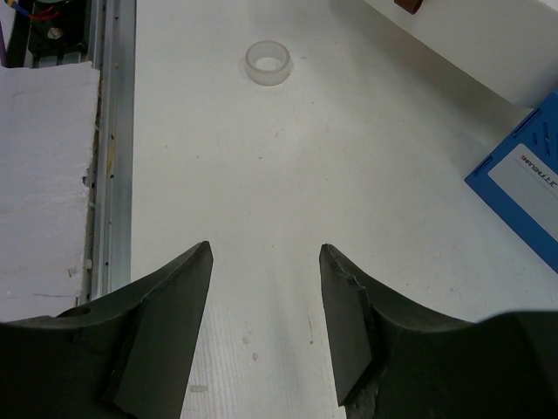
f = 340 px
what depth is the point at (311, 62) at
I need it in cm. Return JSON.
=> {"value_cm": 40.0}
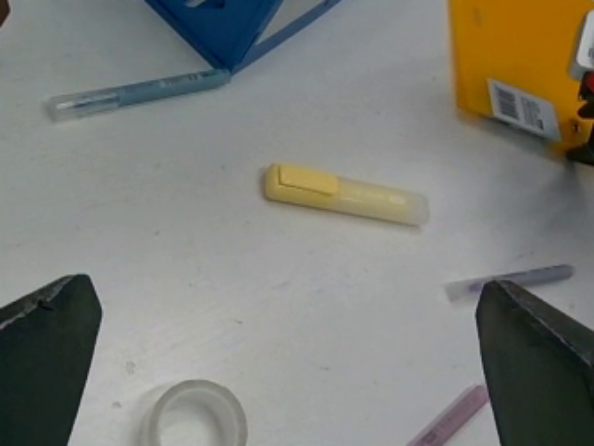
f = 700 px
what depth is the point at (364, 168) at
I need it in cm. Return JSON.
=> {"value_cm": 48.7}
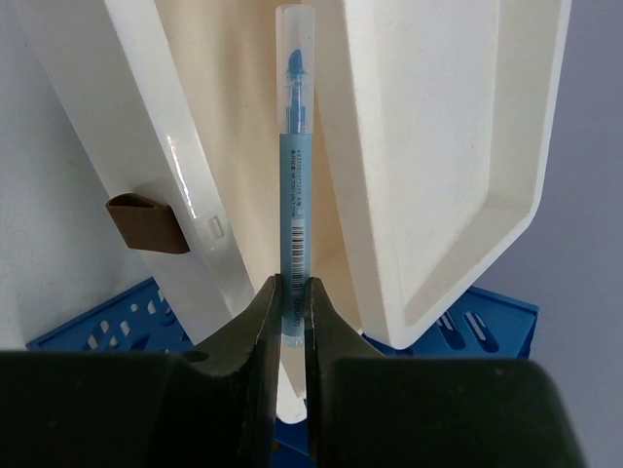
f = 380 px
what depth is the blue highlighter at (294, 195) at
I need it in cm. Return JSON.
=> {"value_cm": 13.6}
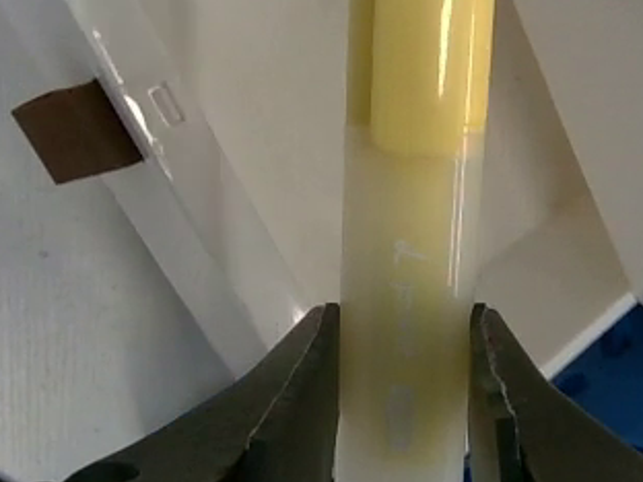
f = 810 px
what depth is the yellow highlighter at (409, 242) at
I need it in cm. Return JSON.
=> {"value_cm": 13.1}
